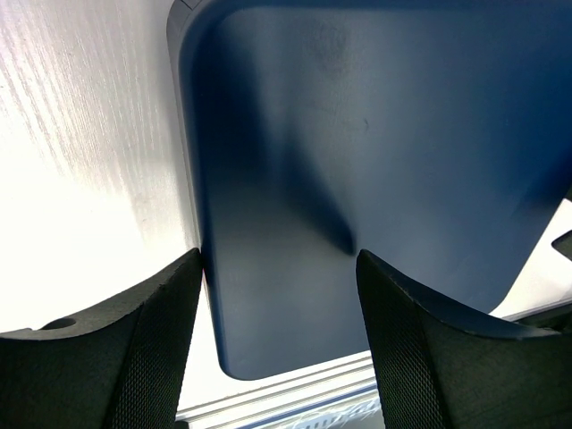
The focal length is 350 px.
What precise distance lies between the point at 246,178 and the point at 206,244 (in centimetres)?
3.0

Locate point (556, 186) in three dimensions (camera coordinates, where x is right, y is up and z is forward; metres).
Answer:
(0.133, 0.015, 0.171)

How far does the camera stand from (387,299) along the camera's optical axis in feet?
0.348

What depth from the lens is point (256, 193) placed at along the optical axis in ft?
0.393

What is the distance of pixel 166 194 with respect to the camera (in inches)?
7.12

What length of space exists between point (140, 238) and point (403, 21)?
160 mm

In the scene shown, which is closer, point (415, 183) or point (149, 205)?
point (415, 183)

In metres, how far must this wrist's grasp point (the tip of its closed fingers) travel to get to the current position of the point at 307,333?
0.048

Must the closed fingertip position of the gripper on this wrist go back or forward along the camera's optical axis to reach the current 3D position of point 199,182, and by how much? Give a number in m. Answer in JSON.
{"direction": "back", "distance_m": 0.036}

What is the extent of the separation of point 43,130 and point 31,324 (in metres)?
0.121

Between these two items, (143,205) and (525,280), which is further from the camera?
(525,280)

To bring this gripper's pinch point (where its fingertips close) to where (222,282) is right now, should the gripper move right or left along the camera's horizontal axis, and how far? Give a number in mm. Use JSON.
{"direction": "left", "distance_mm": 22}

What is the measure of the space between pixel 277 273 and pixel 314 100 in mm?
71

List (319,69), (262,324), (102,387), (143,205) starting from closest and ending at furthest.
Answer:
(102,387), (319,69), (262,324), (143,205)

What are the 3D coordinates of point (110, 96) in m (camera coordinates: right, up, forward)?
(-0.074, 0.050, 0.147)

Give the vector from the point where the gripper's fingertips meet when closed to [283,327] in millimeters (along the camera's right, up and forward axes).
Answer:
(2, -34, 16)

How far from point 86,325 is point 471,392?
0.247 ft

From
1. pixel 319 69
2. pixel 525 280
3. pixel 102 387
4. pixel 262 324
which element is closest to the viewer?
pixel 102 387

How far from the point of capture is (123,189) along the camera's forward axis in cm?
17.2

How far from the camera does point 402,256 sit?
0.164 metres

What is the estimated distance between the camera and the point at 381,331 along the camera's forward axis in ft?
0.369

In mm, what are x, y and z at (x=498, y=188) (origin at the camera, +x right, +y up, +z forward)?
(95, 13, 157)

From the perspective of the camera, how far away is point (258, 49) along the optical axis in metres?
0.094

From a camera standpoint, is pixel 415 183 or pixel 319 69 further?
pixel 415 183

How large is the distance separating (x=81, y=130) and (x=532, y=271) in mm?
423

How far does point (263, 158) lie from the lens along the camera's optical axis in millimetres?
113

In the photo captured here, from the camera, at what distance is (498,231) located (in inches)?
6.92
